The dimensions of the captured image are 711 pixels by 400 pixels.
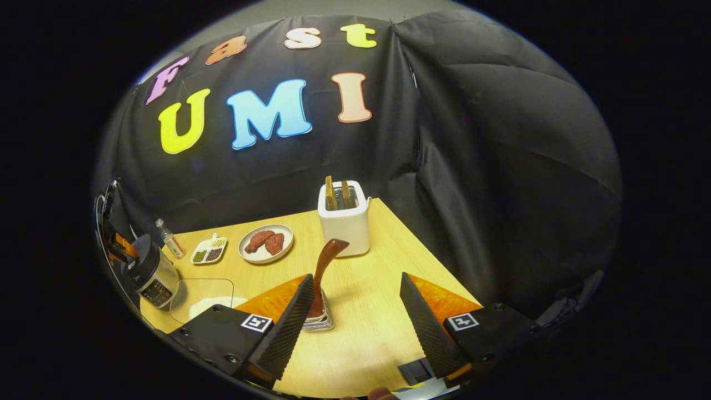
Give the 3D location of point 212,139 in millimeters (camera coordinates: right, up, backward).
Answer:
(-620, 325, -525)

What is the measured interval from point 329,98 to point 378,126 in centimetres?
30.8

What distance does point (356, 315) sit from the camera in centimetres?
29.3

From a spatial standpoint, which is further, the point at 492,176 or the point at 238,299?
the point at 492,176

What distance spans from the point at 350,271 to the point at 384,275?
8.7cm

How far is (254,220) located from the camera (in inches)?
29.15

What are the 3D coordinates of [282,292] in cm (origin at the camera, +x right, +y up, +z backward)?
(-5.1, -7.0, -10.3)

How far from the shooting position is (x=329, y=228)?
429mm

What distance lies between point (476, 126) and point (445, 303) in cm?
81.4

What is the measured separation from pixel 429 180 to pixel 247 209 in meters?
0.93

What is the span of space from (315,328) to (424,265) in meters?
0.31

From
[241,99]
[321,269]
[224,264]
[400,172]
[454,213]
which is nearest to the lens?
[321,269]

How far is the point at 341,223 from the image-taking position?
423mm

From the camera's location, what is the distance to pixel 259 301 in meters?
0.09

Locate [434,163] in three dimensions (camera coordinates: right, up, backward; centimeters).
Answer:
(42.5, 25.3, -86.1)

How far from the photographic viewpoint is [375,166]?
0.92 metres

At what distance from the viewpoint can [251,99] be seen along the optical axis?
52.8cm

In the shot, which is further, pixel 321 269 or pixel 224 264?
pixel 224 264

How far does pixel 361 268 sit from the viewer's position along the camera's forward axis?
427 mm

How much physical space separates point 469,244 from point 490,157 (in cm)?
48.5

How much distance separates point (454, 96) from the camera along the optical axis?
59.3 cm

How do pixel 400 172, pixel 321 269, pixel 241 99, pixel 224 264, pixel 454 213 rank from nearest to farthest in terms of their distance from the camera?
pixel 321 269
pixel 224 264
pixel 241 99
pixel 454 213
pixel 400 172

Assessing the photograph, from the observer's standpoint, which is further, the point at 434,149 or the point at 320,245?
the point at 434,149
